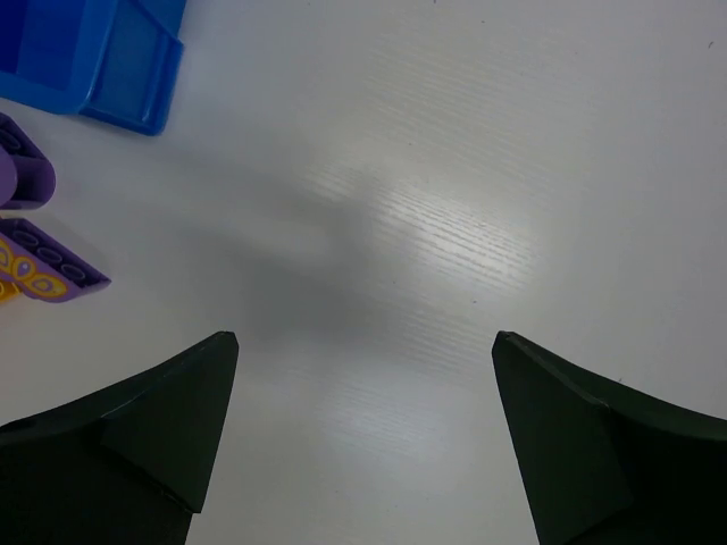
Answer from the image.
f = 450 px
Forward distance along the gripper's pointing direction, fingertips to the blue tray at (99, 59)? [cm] 10.5 cm
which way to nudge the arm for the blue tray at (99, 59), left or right Left
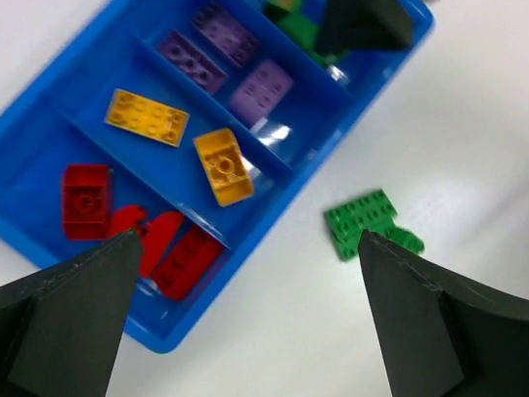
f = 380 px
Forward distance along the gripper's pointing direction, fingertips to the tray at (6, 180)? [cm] 12.6 cm
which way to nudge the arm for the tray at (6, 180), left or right Left
